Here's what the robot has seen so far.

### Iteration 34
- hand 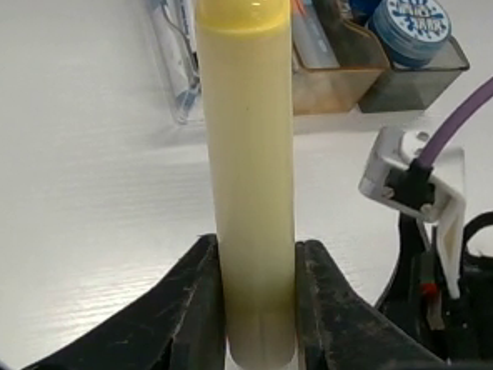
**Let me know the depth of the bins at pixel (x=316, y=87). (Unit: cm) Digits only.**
49.5

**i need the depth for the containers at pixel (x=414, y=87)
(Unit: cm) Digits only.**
53.9

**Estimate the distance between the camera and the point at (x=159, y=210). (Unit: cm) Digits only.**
44.8


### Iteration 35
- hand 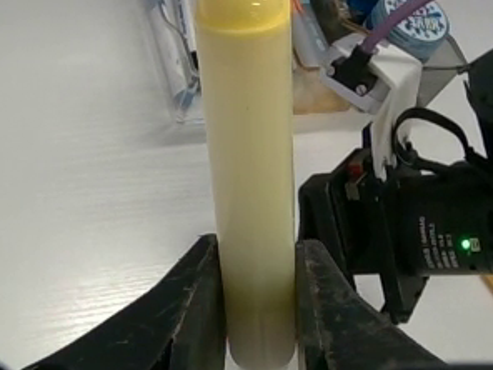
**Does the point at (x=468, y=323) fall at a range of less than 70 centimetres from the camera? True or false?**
True.

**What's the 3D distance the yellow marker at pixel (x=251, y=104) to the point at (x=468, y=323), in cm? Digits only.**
43.5

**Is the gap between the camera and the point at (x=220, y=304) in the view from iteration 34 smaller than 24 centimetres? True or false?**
True.

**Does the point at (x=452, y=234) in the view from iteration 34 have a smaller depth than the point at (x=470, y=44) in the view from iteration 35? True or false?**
True.


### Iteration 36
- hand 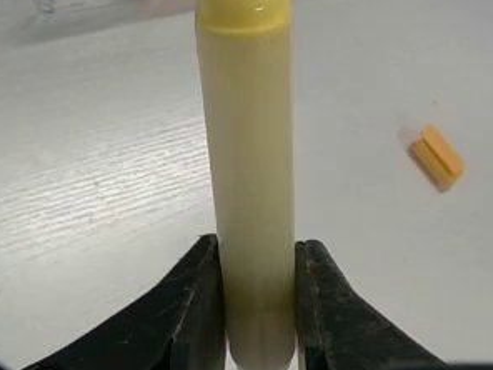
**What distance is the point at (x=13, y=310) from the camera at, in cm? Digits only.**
33.4

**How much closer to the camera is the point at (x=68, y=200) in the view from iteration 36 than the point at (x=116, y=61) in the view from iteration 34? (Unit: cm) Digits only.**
13.7

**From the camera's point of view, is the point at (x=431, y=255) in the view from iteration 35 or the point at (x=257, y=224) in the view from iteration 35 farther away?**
point at (x=431, y=255) in the view from iteration 35


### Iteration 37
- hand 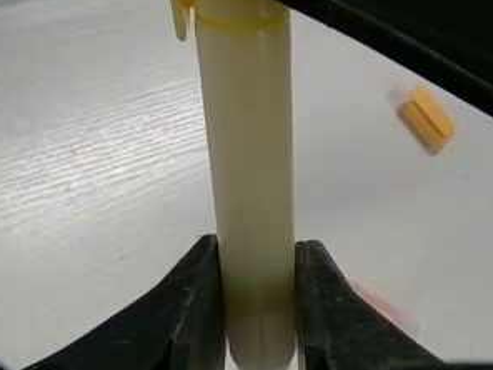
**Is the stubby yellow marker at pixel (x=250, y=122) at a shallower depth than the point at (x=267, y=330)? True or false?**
True.


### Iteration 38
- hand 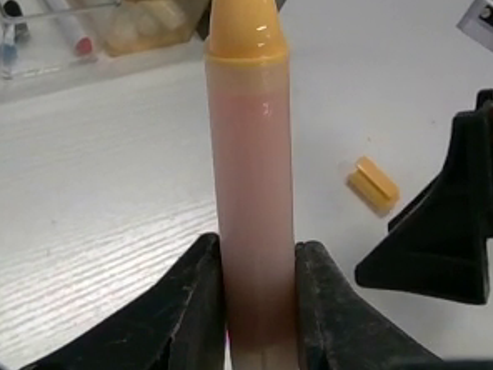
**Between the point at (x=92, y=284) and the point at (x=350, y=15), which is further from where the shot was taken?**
point at (x=350, y=15)

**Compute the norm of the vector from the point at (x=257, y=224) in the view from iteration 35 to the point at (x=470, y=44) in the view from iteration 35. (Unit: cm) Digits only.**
60.8

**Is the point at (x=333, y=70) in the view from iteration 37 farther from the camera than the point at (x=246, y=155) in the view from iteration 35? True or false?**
True.


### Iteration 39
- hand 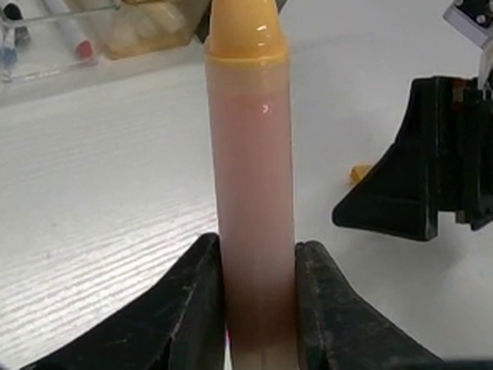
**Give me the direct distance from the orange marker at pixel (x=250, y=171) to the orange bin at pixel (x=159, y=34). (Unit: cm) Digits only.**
41.1

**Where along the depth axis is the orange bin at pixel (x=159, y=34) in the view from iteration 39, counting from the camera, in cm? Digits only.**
50.2

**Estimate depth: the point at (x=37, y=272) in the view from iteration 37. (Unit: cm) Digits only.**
33.5

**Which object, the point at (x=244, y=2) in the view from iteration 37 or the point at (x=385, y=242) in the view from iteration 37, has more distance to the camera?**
point at (x=385, y=242) in the view from iteration 37

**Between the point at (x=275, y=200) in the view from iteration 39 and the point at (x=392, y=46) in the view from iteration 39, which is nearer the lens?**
point at (x=275, y=200) in the view from iteration 39

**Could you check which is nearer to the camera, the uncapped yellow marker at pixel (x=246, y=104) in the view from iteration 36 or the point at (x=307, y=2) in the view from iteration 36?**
uncapped yellow marker at pixel (x=246, y=104) in the view from iteration 36

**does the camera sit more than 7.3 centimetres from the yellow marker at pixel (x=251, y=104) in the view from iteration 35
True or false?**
True.

